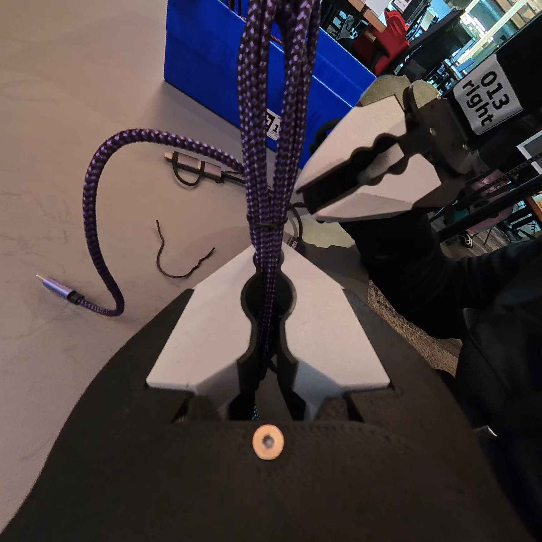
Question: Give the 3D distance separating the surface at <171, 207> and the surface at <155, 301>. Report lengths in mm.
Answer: 92 mm

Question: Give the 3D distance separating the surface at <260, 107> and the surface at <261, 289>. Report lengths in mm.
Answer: 70 mm

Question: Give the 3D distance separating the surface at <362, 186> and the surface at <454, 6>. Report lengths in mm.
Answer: 7138 mm

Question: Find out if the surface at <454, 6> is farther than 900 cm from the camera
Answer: nope

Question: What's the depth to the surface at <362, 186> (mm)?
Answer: 126 mm

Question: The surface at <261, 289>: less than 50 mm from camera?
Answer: nope

